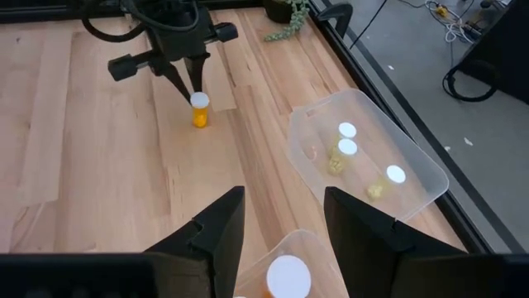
1. If you average the pixel positions of the small amber bottle at (199, 96) and the white ribbed cap at (395, 173), is the result to the left or right of the white ribbed cap at (395, 173)?
left
2. Should I tell a person facing the camera to turn to their right from the white ribbed cap at (395, 173) to find the small amber bottle at (199, 96)?
yes
3. If you cropped rows off the bottom of the photo one at a time, which of the small amber bottle at (199, 96) or the white ribbed cap at (395, 173) would disappear first?
the white ribbed cap
